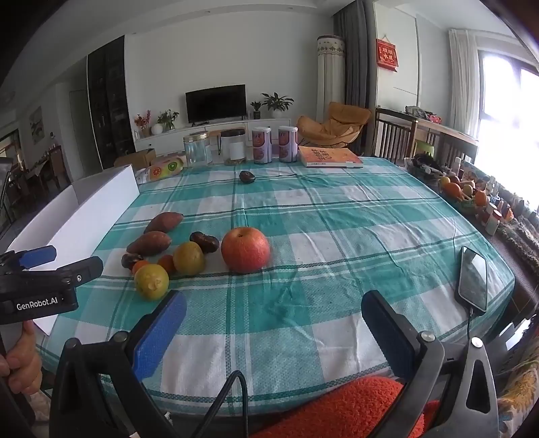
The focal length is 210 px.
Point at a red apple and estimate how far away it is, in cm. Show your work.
Location: (244, 247)
Edges: (221, 250), (270, 250)
Size in the image = 270 - 221 = 49 px
Real size ≈ 6.7 cm
Depth = focal length * real size / size in the image = 210 * 6.7 / 49 = 28.7 cm
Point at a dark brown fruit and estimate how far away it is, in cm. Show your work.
Location: (208, 244)
Edges: (195, 231), (215, 251)
Size in the image = sqrt((215 - 195)^2 + (251 - 231)^2) = 28 px
Real size ≈ 4.5 cm
Depth = focal length * real size / size in the image = 210 * 4.5 / 28 = 33.8 cm
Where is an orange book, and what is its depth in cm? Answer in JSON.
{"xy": [313, 157], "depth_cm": 64.9}
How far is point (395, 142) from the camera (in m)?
1.893
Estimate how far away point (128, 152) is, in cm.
253.0
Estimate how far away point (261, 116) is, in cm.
267.7
